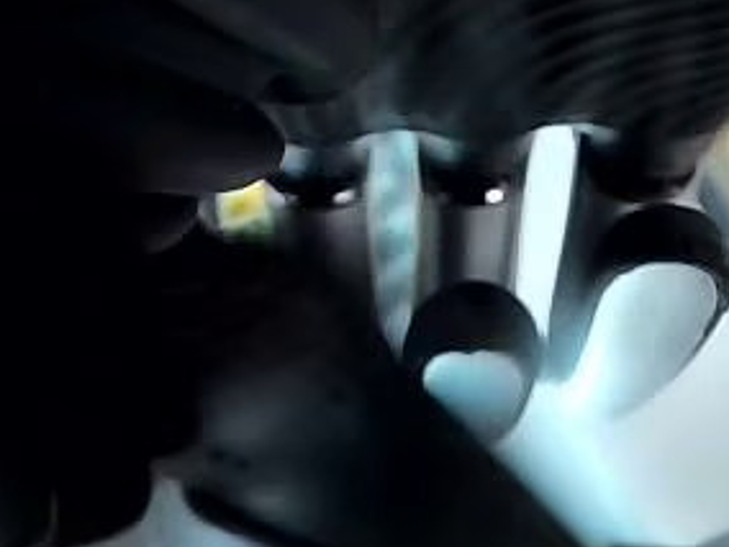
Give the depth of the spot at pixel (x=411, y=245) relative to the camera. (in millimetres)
Roughly 122 mm from the viewpoint.
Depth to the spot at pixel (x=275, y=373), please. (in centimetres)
Maybe 10.2 cm.
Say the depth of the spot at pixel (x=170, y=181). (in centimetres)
Depth: 7.1 cm.
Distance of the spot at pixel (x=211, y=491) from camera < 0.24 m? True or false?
true
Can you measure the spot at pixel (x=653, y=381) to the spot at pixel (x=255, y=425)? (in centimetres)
Approximately 6.9 cm.
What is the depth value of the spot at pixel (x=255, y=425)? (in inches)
Looks like 3.9 in.
